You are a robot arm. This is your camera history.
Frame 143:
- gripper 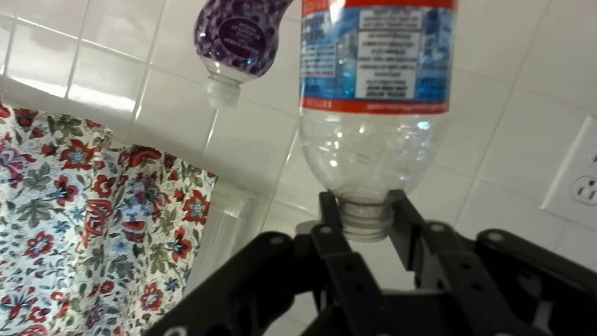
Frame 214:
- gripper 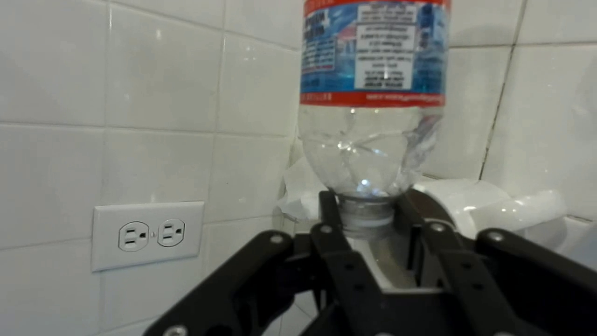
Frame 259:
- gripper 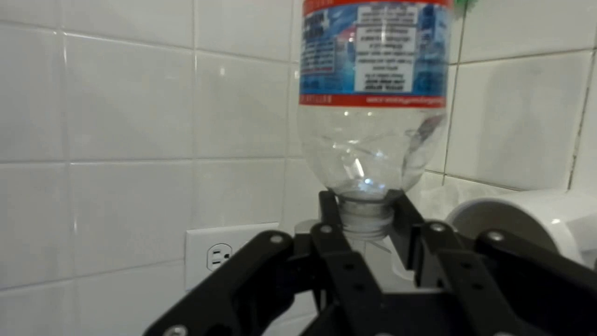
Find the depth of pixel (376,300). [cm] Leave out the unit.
8.4
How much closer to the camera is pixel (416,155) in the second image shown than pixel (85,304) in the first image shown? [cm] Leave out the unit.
28.3
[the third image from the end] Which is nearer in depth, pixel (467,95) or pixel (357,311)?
pixel (357,311)
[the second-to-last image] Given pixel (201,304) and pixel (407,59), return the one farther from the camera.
pixel (407,59)
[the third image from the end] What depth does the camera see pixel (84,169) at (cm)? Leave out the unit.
44.5
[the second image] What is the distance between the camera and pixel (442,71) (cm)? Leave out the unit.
13.5
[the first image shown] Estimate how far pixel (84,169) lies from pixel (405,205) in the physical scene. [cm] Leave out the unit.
44.1
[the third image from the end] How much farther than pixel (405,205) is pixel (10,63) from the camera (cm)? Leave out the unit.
35.4
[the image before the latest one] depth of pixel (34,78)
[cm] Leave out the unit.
27.8
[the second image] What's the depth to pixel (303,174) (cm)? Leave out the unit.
40.3
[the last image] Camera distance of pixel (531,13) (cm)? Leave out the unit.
27.2
